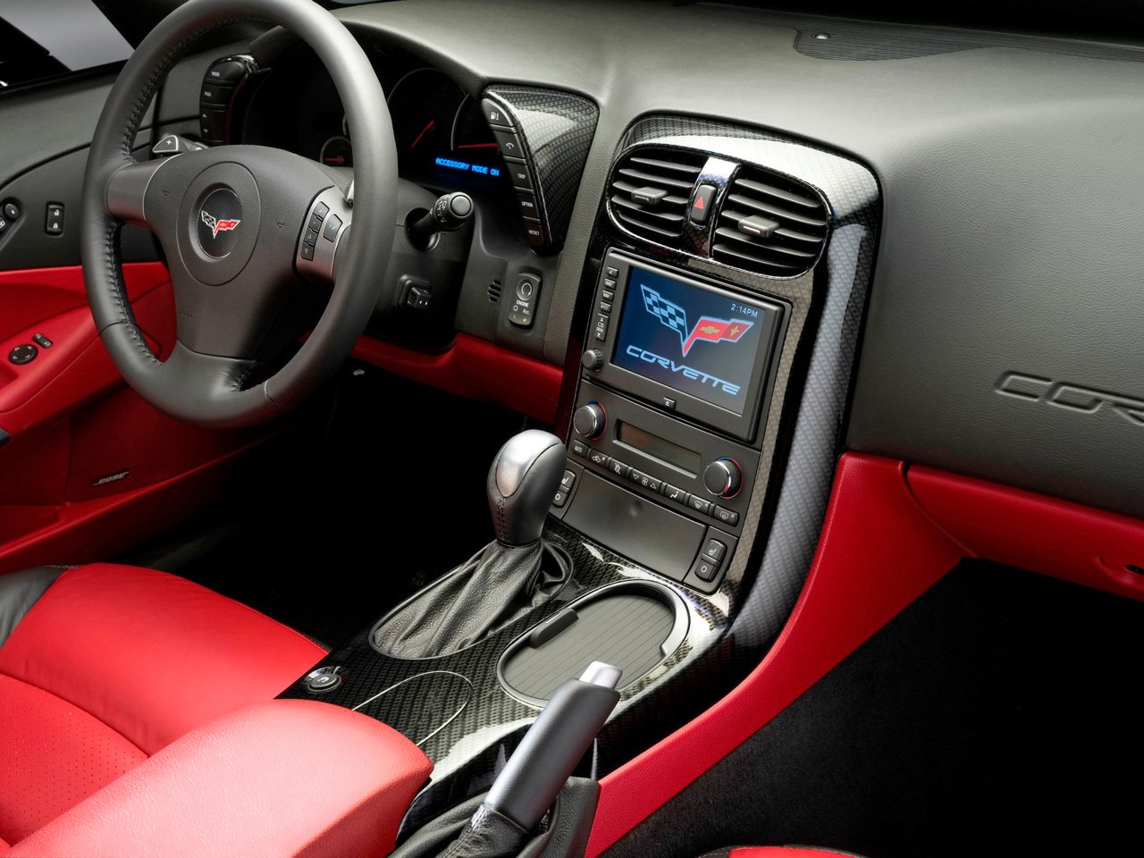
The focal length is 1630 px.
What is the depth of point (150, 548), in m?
1.599
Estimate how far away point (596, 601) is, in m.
1.161
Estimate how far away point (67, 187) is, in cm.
146.3
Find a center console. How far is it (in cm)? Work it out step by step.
Pixel: (654, 458)
Edge pixels: (408, 830), (820, 150)
Span in the image = √((820 - 408)² + (830 - 150)²) = 795 px
Physical span ≈ 55.6 cm
Distance from the camera = focal length × physical span / span in the image = 1630 × 55.6 / 795 = 114.0 cm
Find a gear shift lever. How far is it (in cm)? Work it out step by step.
Pixel: (494, 564)
Edge pixels: (425, 656), (563, 445)
Span in the image = √((563 - 425)² + (656 - 445)²) = 252 px
Physical span ≈ 17.6 cm
Distance from the camera = focal length × physical span / span in the image = 1630 × 17.6 / 252 = 113.8 cm
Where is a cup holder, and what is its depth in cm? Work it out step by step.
Pixel: (597, 638)
Edge pixels: (497, 675), (685, 607)
Span in the image = √((685 - 497)² + (675 - 607)²) = 200 px
Physical span ≈ 13.8 cm
Distance from the camera = focal length × physical span / span in the image = 1630 × 13.8 / 200 = 112.5 cm
